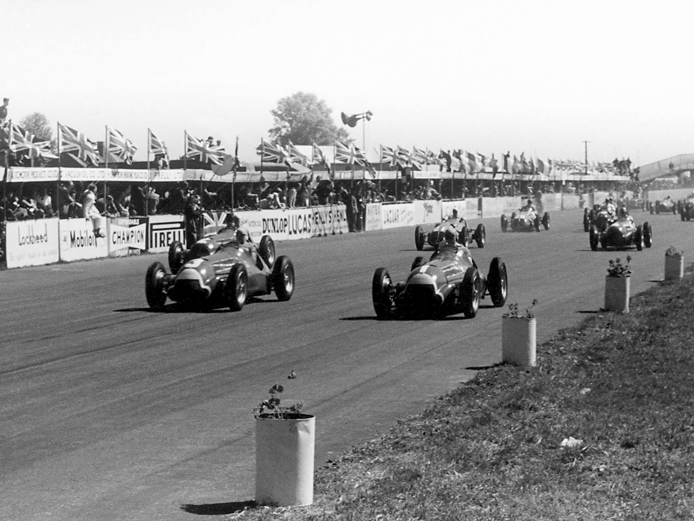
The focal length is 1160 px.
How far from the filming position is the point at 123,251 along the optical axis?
1339 inches

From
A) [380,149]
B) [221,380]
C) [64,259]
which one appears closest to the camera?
[221,380]

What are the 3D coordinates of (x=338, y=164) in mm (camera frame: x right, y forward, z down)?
(-383, 53780, -4469)

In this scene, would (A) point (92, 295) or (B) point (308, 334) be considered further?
(A) point (92, 295)

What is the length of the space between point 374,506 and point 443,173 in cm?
5857

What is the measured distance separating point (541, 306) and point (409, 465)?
1292 cm

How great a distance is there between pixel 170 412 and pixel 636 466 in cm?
472

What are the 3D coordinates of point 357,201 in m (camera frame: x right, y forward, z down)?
(0.46, 51.32, -2.59)

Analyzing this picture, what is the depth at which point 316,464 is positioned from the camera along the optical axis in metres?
9.12

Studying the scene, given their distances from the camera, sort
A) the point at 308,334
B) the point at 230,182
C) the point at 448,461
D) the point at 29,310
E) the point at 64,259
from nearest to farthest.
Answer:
the point at 448,461, the point at 308,334, the point at 29,310, the point at 64,259, the point at 230,182

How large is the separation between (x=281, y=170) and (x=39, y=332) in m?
30.3

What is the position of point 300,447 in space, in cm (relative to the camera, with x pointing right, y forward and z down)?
(-31, 769, 124)

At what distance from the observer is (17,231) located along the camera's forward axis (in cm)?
2977

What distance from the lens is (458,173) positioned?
69.1m

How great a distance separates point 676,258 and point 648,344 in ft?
37.6

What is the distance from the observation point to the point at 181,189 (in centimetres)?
3735

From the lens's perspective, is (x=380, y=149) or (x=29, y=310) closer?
(x=29, y=310)

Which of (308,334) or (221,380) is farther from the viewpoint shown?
(308,334)

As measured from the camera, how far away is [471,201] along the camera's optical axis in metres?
66.6

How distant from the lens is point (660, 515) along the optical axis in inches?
288

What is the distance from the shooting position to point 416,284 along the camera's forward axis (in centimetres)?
1884

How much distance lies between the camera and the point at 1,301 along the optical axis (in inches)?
869

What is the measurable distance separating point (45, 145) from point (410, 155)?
32140 millimetres
